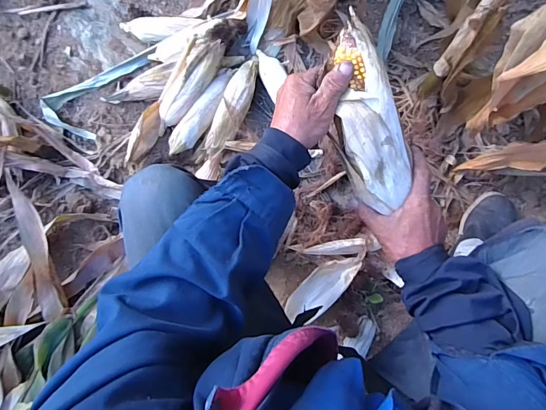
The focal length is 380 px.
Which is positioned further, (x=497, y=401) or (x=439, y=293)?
(x=439, y=293)

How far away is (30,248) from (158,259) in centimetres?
63.1

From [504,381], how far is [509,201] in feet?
2.006

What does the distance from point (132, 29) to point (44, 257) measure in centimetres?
62.5

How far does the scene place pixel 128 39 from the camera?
1045 mm

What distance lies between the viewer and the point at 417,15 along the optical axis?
3.053ft

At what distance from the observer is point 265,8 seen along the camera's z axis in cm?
91.2

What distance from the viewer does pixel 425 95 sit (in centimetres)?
82.7

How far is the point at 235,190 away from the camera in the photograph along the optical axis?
0.414 m

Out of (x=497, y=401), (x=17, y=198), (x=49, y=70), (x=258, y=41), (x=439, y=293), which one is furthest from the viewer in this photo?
(x=49, y=70)

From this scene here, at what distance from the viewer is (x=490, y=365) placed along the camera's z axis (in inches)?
15.50

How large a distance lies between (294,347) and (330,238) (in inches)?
25.53

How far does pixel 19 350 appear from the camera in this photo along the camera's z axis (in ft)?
2.850

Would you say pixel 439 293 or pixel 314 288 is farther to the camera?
pixel 314 288

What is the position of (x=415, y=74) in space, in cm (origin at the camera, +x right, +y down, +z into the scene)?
(35.0, -32.3, 92.1)

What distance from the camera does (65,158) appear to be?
1.031 metres

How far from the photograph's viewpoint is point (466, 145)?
35.90 inches

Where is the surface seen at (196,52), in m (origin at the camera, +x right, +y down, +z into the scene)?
(-0.186, -0.373, 0.918)

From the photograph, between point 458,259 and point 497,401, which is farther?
point 458,259

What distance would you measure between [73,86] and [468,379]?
3.684ft

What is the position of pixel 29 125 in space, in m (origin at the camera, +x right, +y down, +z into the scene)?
(-0.629, -0.206, 0.993)

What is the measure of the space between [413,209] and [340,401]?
265mm

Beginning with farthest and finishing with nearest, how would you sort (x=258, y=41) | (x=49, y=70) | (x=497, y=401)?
1. (x=49, y=70)
2. (x=258, y=41)
3. (x=497, y=401)
